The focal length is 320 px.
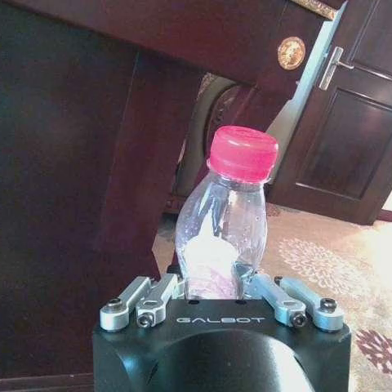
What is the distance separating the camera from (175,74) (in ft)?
2.52

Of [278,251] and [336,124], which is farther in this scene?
[336,124]

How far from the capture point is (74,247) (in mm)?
901

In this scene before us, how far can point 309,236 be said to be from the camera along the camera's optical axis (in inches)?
70.95

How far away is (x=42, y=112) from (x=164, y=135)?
300 mm

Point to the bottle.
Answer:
[224,233]

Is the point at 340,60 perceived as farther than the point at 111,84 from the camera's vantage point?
Yes

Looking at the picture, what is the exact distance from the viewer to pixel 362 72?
1.88 meters

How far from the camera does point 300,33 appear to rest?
1.444ft

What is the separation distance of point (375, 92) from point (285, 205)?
884 millimetres

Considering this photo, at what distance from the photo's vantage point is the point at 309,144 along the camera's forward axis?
6.661 ft

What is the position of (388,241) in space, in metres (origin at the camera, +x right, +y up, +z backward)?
(1.309, -0.309, -2.162)

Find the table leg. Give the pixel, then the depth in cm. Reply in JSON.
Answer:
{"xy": [144, 163], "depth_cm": 87.0}

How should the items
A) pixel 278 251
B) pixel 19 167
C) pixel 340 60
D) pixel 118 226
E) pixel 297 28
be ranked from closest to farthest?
1. pixel 297 28
2. pixel 19 167
3. pixel 118 226
4. pixel 278 251
5. pixel 340 60

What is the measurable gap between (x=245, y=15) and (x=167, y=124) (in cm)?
44.2

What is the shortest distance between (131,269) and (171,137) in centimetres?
40.5

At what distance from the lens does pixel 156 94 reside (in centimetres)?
77.0

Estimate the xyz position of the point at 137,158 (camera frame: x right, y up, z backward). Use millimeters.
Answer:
(-157, 99, -849)

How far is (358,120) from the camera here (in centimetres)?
200.1
